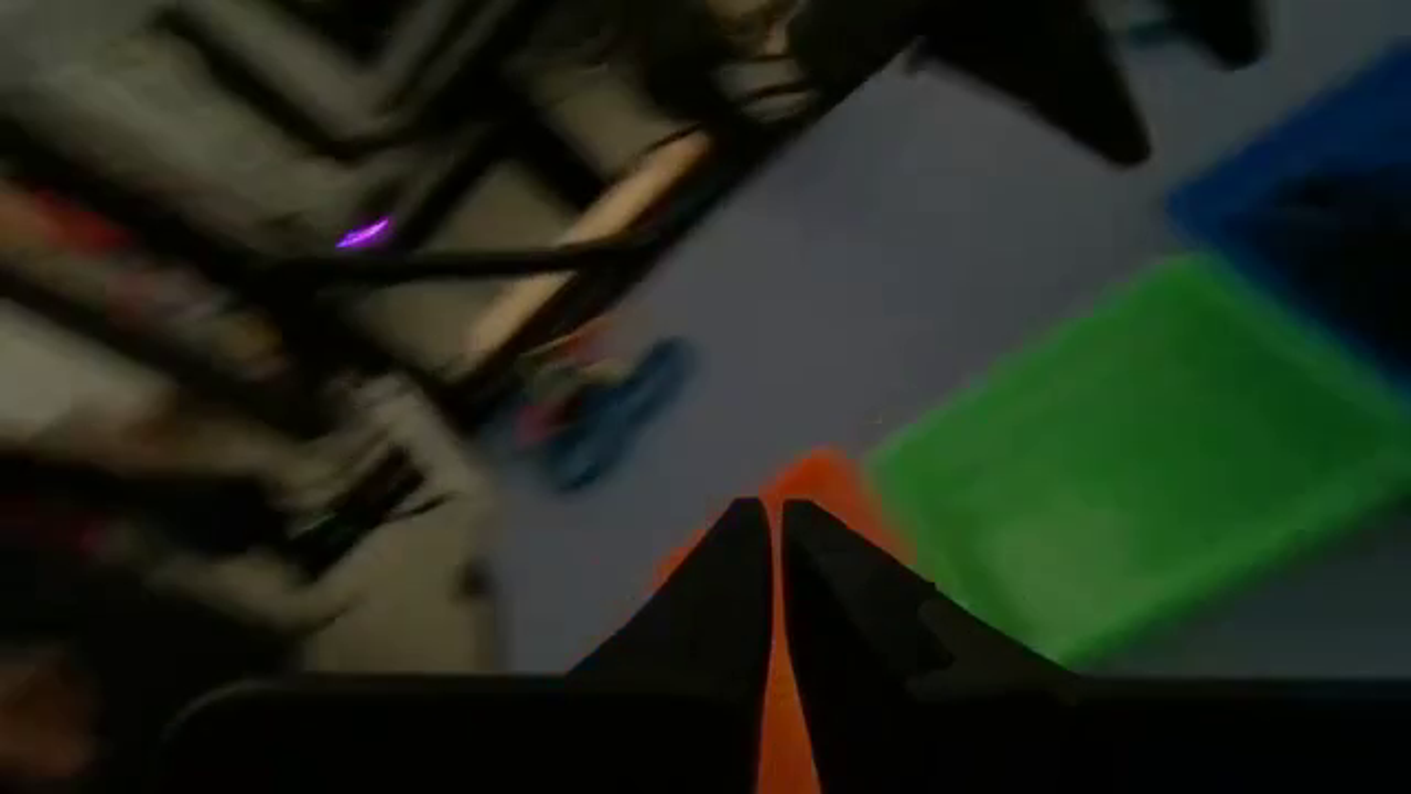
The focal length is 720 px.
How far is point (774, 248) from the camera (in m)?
0.547
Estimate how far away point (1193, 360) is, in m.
0.310
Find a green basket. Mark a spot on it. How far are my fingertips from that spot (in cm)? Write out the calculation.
Where the fingertips would meet: at (781, 525), depth ≈ 10.9 cm
Green basket: at (1178, 442), depth ≈ 29.9 cm
Ahead = object depth - fingertip depth = 29.9 - 10.9 = 19.0 cm
Right of the fingertips ≈ 18.5 cm
Down from the fingertips ≈ -0.2 cm
Total distance = √(ahead² + right² + down²) = √(19.0² + 18.5² + (-0.2)²) = 26.5 cm
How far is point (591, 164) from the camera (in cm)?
119.4
